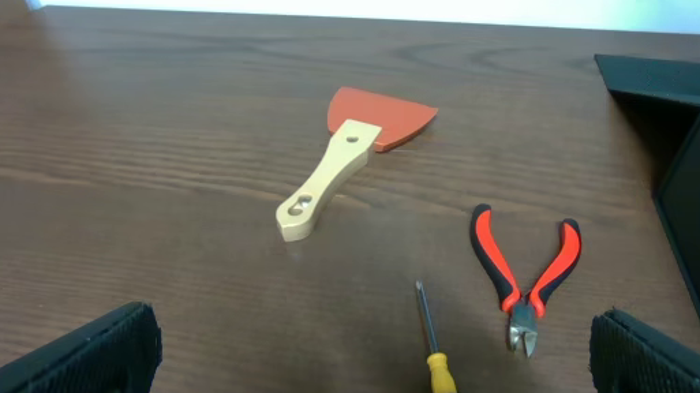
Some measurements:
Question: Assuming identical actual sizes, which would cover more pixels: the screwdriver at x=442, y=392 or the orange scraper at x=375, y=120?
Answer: the screwdriver

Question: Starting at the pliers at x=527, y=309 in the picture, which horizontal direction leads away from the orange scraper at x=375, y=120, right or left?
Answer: right

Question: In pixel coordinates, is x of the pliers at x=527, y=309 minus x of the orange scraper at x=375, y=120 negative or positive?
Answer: positive

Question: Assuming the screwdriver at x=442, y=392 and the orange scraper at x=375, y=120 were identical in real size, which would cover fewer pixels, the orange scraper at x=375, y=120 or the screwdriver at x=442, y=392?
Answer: the orange scraper

